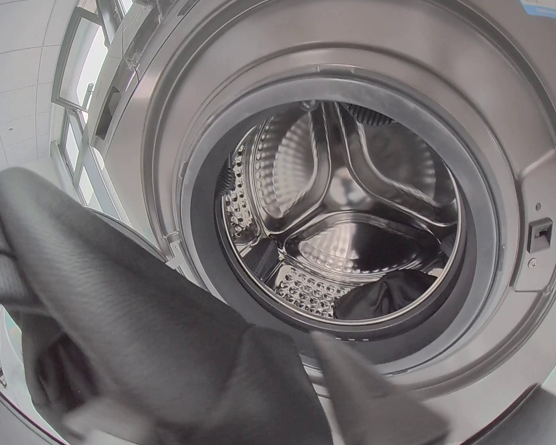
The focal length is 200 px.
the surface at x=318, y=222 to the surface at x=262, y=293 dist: 228 mm
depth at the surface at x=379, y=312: 288 mm
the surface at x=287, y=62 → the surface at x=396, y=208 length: 357 mm
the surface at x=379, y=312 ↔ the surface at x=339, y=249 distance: 216 mm
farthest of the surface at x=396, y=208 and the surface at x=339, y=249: the surface at x=339, y=249
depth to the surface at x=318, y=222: 472 mm
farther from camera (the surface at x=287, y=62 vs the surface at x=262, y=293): the surface at x=262, y=293
